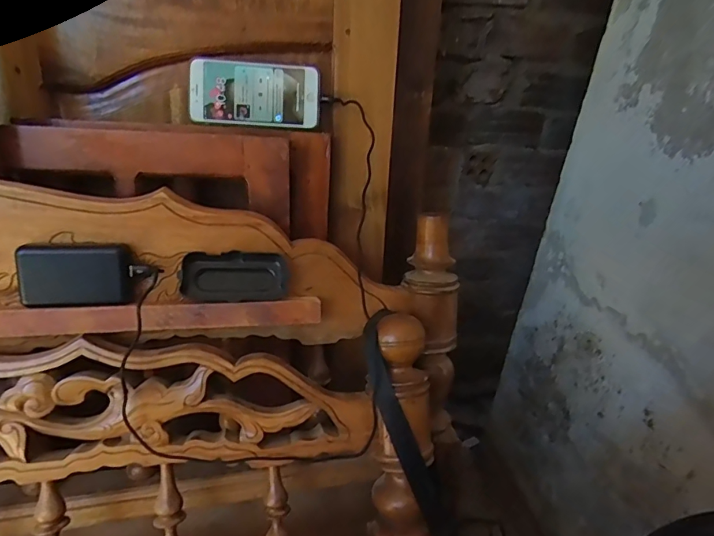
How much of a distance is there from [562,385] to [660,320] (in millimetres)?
218

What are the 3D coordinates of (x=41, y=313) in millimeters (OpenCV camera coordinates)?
(-308, 44, 436)

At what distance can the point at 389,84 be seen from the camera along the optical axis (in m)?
0.571

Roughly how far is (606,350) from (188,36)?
68.6 centimetres

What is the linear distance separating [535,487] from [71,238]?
82.5 cm

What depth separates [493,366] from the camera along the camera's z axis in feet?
4.424

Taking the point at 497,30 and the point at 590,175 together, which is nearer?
the point at 590,175

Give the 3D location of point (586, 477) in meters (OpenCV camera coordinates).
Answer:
(0.343, 0.314, 0.667)

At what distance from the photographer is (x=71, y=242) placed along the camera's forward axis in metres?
0.453

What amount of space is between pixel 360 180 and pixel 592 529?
2.070 feet

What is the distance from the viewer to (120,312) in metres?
0.452

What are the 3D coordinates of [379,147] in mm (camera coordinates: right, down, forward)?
(30, -158, 586)

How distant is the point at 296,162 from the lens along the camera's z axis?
1.839ft

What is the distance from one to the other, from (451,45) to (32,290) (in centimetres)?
84.9

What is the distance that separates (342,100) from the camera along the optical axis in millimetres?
564

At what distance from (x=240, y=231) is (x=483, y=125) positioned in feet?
2.654

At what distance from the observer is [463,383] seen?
1389 millimetres

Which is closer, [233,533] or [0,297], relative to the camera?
[0,297]

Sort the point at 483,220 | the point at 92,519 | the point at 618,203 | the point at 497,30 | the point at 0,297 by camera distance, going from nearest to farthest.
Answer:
the point at 0,297 → the point at 92,519 → the point at 618,203 → the point at 497,30 → the point at 483,220

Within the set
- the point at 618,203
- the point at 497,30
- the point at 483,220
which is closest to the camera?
the point at 618,203

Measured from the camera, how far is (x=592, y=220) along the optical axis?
658mm

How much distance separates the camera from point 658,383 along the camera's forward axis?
1.810 feet

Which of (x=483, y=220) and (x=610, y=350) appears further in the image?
(x=483, y=220)
